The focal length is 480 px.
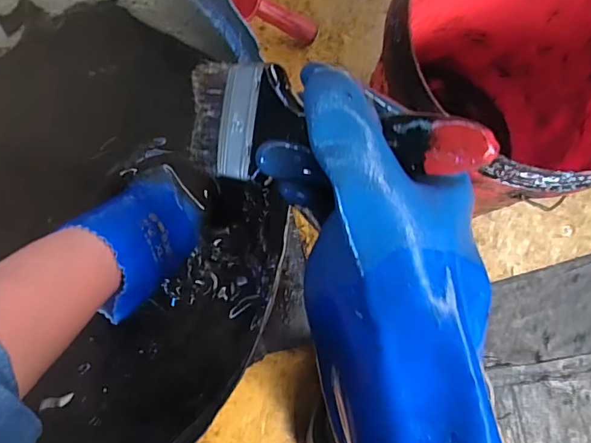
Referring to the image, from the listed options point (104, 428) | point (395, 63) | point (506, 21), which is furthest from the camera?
point (506, 21)

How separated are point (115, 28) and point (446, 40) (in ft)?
1.733

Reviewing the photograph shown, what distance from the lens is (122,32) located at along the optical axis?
48.3 centimetres

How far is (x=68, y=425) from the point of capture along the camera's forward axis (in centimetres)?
38.8

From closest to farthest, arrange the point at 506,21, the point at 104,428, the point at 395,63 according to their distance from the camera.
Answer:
the point at 104,428
the point at 395,63
the point at 506,21

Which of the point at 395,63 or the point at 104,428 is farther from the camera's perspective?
the point at 395,63

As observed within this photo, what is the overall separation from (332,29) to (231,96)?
634 mm

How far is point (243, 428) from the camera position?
0.716 metres

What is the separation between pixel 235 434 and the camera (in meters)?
0.715

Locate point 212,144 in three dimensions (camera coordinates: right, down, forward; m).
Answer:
(-0.057, -0.049, 0.316)

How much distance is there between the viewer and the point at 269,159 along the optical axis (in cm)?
26.6

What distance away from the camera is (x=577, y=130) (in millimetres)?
687

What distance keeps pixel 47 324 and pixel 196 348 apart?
169 millimetres

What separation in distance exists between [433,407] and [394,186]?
95mm

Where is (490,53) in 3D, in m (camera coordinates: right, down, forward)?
(0.297, -0.257, 0.809)

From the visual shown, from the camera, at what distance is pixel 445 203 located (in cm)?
23.0

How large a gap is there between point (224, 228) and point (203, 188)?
4.4 cm

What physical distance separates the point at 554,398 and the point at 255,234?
0.592 meters

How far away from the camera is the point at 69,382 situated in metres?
0.397

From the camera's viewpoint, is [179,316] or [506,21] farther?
[506,21]

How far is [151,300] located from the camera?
430 mm

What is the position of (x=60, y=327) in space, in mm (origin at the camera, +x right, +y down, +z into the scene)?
(-152, 69, 289)

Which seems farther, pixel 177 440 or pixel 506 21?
pixel 506 21
